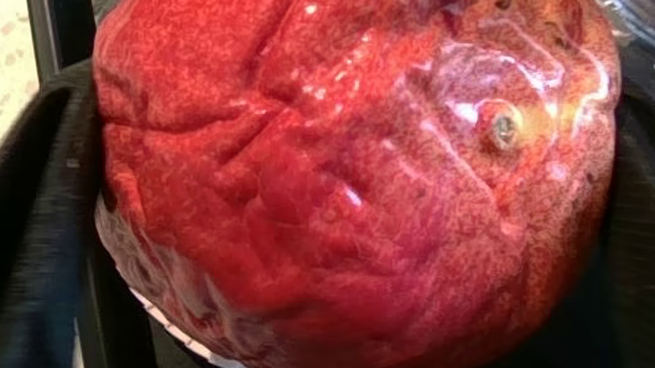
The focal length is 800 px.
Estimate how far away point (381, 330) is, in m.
0.085
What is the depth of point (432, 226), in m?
0.084
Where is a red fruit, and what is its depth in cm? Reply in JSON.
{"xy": [358, 67], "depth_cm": 8.5}
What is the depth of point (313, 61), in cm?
8.6
